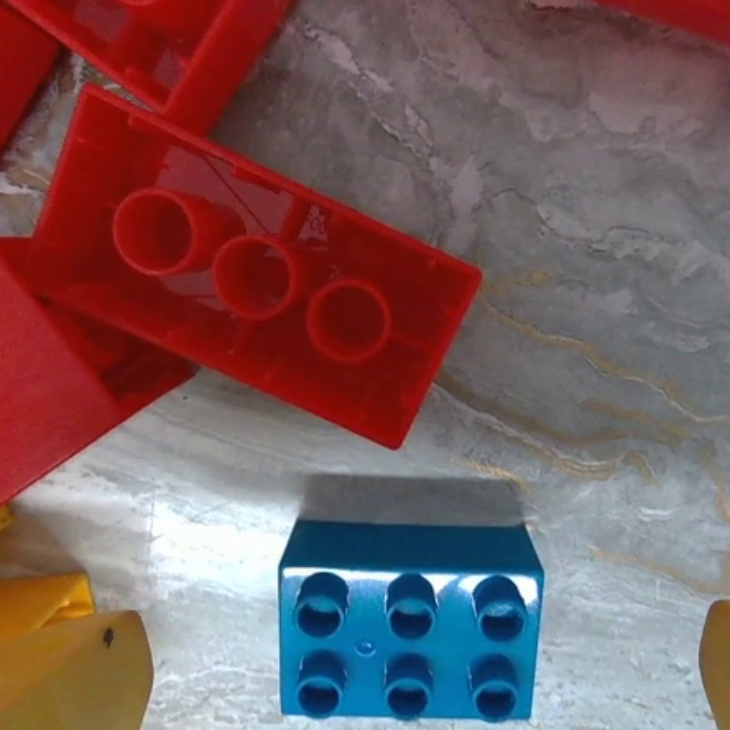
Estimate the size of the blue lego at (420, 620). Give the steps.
Physical size ~ 4.7 cm
Edges: (280, 617), (538, 624)
Apparent size = sqrt((538 - 280)**2 + (624 - 617)**2) = 258 px
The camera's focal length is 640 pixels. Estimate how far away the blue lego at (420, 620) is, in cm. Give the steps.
Depth = focal length * physical size / apparent size = 640 * 4.7 / 258 = 11.7 cm
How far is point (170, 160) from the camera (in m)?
0.113
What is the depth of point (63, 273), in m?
0.098
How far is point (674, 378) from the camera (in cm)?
12.6
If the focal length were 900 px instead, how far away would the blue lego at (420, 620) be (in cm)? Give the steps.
Depth = focal length * physical size / apparent size = 900 * 4.7 / 258 = 16.4 cm
